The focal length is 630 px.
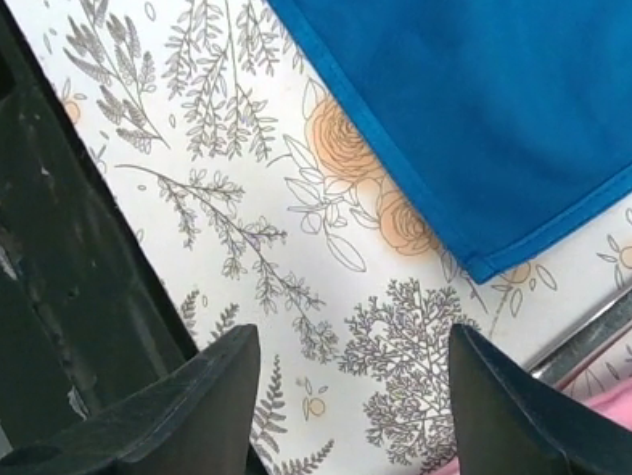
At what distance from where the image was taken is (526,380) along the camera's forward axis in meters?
0.10

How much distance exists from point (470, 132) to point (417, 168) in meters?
0.02

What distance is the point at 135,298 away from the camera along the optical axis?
0.982 ft

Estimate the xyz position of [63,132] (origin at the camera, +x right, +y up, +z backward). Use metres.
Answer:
(-0.118, 0.049, -0.305)

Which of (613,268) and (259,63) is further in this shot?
(259,63)

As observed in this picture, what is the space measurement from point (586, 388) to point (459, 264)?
66 millimetres

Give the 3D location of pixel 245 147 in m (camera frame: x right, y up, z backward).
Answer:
(-0.029, 0.038, -0.269)

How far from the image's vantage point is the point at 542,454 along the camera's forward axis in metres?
0.07

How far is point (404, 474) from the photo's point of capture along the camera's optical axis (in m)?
0.26

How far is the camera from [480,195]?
0.769 feet

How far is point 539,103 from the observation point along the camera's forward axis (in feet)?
0.73

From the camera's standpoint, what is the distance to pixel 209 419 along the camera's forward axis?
10.2cm

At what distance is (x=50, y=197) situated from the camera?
12.25 inches

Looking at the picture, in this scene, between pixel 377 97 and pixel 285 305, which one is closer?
pixel 377 97

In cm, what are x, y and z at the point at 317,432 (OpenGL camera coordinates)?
(0.1, -8.4, -27.1)

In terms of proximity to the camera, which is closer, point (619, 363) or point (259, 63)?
point (619, 363)

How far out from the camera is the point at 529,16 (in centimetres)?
22.2

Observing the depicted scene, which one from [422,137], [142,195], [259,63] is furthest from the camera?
[142,195]

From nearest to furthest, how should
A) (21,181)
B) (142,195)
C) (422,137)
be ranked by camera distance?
(422,137)
(142,195)
(21,181)

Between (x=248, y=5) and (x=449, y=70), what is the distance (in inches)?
3.45

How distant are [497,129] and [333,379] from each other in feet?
0.40

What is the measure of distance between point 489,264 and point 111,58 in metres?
0.19

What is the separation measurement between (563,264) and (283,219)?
113mm
